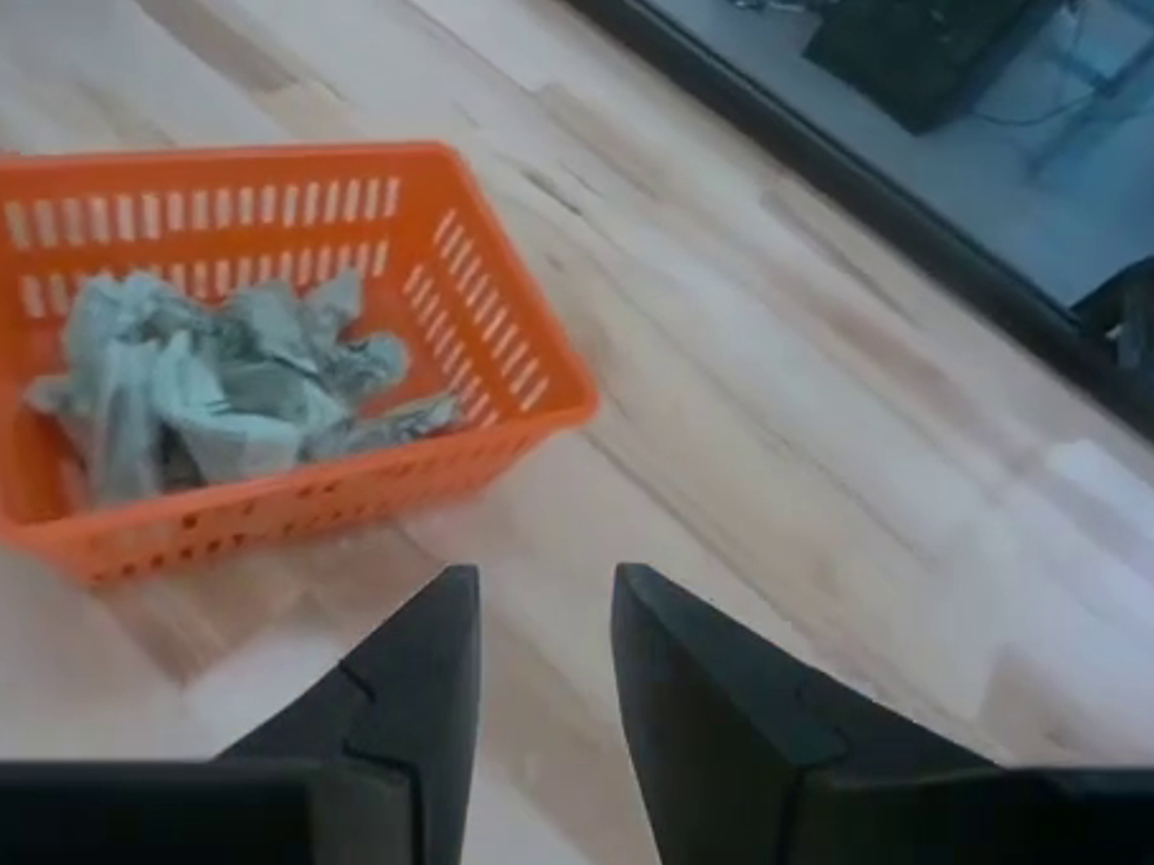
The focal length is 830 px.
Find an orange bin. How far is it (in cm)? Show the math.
Position in the image: (216, 219)
Edge pixels: (235, 150), (298, 535)
Apparent size = sqrt((298 - 235)**2 + (535 - 150)**2) = 390 px
Physical size ~ 11.4 cm
Distance = focal length * physical size / apparent size = 830 * 11.4 / 390 = 24.3 cm
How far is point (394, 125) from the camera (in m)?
0.364
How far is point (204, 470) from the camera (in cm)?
20.4
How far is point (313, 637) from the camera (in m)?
0.229
